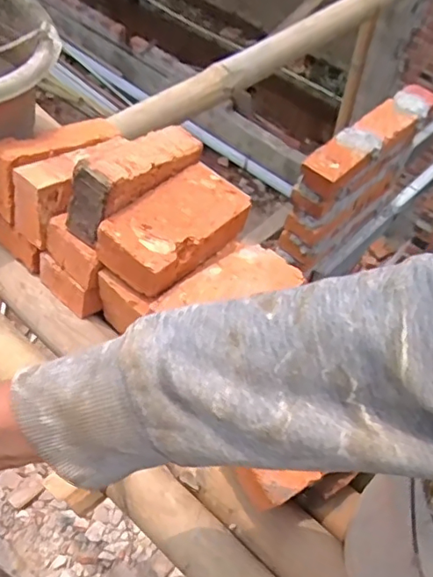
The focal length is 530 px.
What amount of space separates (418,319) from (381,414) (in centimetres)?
4.4

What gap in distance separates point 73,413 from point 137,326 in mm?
53

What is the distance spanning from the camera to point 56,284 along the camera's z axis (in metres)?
0.61

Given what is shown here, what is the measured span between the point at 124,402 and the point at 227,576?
290mm

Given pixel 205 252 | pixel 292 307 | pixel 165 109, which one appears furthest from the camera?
pixel 165 109

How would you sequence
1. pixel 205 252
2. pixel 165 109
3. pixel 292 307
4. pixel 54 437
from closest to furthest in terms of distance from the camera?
pixel 292 307 → pixel 54 437 → pixel 205 252 → pixel 165 109

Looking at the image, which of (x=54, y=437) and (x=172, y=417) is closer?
(x=172, y=417)

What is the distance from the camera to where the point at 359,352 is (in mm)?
215

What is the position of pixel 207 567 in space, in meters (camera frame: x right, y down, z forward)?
(-0.008, 0.254, 0.443)

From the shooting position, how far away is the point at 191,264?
551 millimetres

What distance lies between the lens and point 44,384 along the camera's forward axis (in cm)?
26.4

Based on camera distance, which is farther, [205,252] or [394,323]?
[205,252]

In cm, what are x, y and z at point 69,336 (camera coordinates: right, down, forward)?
(-16.6, 5.8, 59.6)

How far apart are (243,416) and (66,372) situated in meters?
0.10

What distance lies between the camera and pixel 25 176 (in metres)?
0.57

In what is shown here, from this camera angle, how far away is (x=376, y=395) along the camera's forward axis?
0.724ft

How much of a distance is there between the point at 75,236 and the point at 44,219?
4.7 cm

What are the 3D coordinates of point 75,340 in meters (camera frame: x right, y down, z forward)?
(-0.158, 0.062, 0.593)

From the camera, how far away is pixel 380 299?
0.22 meters

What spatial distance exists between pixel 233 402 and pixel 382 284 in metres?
0.08

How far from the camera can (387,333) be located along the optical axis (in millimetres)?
210

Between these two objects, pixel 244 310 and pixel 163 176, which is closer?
pixel 244 310

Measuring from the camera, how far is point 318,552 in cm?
46.0
